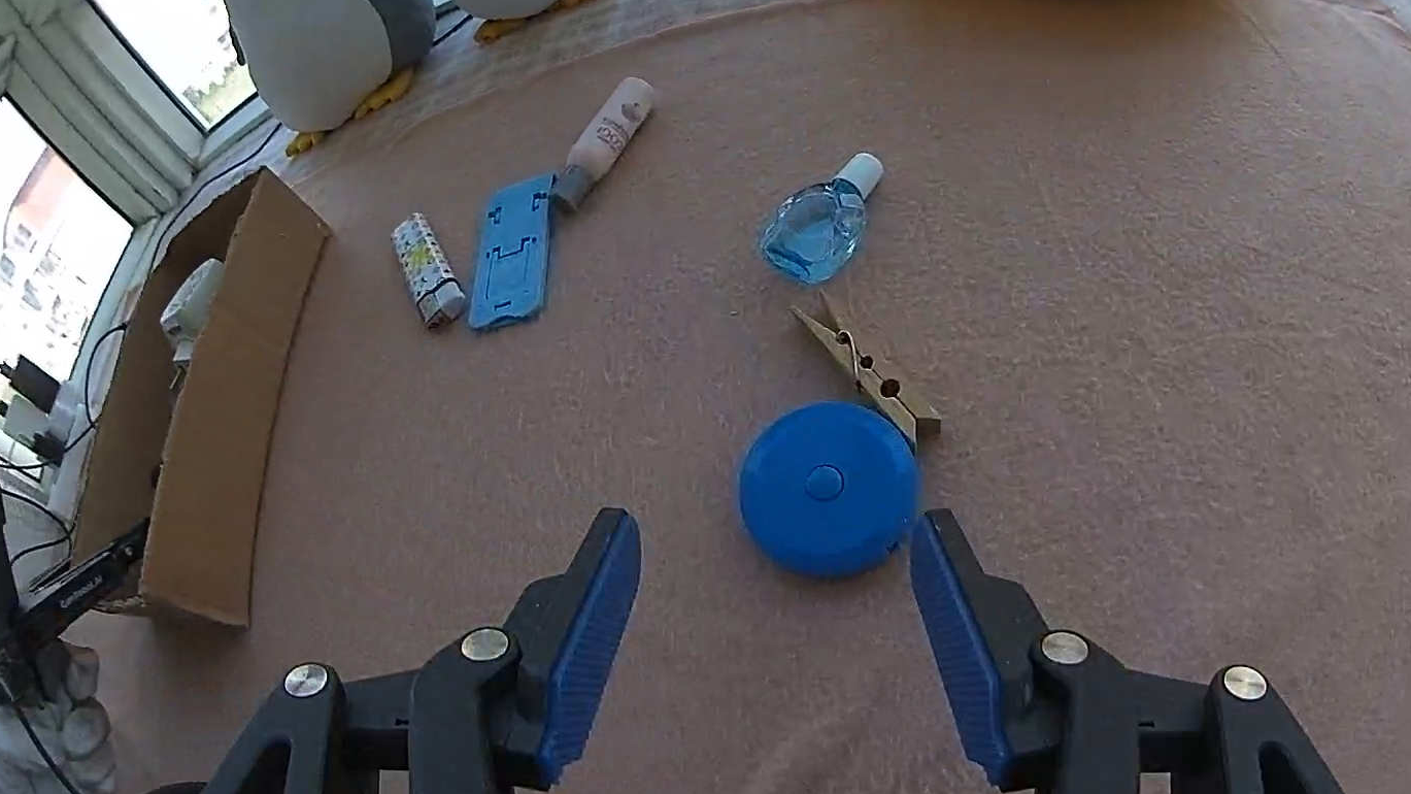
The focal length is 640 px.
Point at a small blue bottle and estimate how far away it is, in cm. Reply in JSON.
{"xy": [822, 226], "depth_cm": 21.3}
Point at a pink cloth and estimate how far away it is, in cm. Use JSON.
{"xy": [1183, 262], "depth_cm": 18.7}
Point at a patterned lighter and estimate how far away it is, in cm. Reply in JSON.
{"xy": [426, 272], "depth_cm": 26.3}
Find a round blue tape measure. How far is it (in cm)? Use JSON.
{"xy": [830, 491], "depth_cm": 16.9}
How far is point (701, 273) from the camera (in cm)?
23.3
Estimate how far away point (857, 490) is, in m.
0.167
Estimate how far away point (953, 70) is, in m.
0.256
